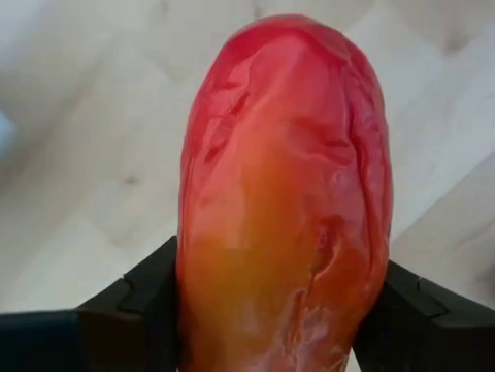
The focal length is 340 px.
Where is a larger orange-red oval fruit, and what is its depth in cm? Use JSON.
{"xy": [284, 196], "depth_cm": 6.3}
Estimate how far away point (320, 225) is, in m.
0.064
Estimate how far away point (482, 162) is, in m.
0.168
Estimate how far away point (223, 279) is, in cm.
6.7
